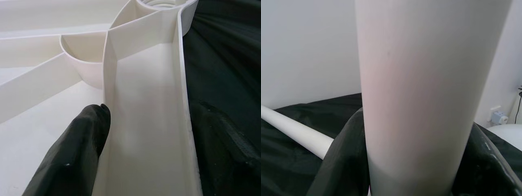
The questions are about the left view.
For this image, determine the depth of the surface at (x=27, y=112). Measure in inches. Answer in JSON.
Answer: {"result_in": 6.5}
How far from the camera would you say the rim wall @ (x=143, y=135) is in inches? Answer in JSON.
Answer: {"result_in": 4.7}
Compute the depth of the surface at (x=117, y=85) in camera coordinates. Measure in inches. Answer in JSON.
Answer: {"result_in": 6.0}
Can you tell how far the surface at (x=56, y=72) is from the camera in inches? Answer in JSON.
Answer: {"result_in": 6.1}
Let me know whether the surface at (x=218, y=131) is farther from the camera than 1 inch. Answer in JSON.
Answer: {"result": true}
